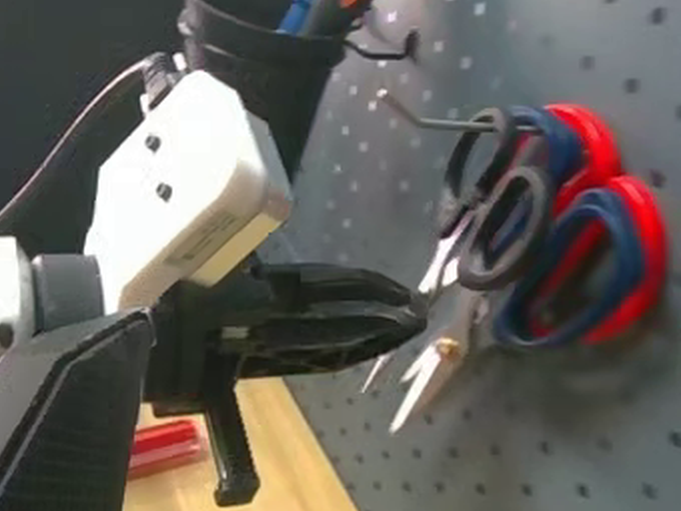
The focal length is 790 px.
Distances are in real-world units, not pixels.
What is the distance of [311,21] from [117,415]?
1.010 feet

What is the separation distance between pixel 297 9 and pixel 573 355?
21.5cm

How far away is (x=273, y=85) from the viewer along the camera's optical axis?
0.363m

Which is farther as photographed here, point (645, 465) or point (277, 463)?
point (277, 463)

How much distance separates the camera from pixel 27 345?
0.285 feet

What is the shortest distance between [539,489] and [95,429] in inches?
10.71

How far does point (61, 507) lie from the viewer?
7.5 centimetres

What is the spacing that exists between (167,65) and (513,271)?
0.138 metres

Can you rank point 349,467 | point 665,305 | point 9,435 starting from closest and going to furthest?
1. point 9,435
2. point 665,305
3. point 349,467

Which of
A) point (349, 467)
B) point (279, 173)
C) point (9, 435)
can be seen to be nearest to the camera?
point (9, 435)

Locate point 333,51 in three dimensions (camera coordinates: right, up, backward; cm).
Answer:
(-0.3, 9.6, -36.9)

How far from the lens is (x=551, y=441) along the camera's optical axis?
31.3 cm

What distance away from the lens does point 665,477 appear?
0.263 meters

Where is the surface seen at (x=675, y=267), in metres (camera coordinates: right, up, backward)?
(0.108, -0.004, -0.252)

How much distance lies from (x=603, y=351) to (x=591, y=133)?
79 millimetres

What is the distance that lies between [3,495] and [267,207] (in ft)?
0.480

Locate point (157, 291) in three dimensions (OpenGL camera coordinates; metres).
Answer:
(-0.052, -0.010, -0.223)

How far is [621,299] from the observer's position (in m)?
0.254

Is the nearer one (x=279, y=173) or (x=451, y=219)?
(x=279, y=173)

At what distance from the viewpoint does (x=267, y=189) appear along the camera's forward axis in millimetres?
205

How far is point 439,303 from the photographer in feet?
1.128

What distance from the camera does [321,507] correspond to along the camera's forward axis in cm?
47.3

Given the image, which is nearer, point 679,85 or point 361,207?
point 679,85
